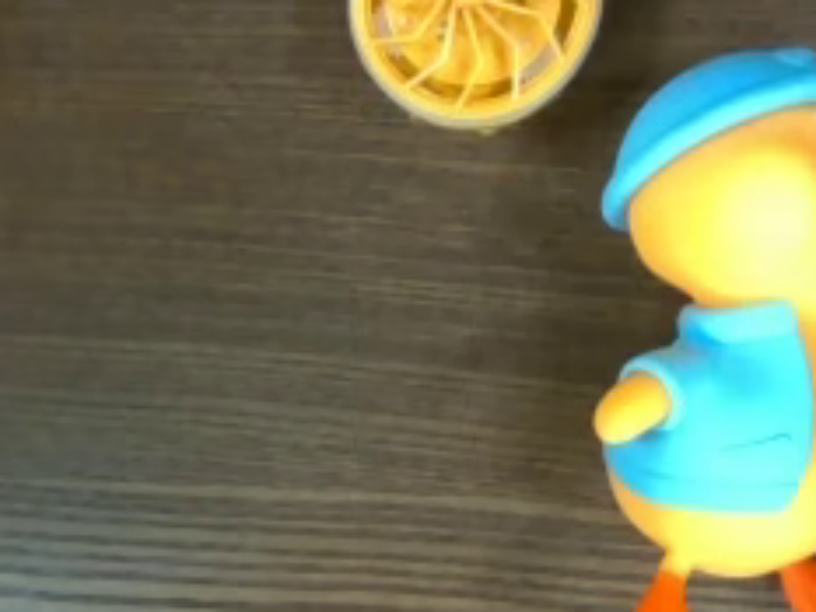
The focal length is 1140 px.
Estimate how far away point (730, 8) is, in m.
0.248
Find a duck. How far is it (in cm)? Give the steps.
Pixel: (758, 197)
Edge pixels: (743, 579), (768, 51)
Span in pixels = sqrt((768 - 743)^2 + (579 - 51)^2) = 529 px
Actual span: about 10.1 cm
Distance = focal length * actual span / span in pixels = 1140 * 10.1 / 529 = 21.8 cm
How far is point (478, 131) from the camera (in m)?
0.238
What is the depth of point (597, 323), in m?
0.261
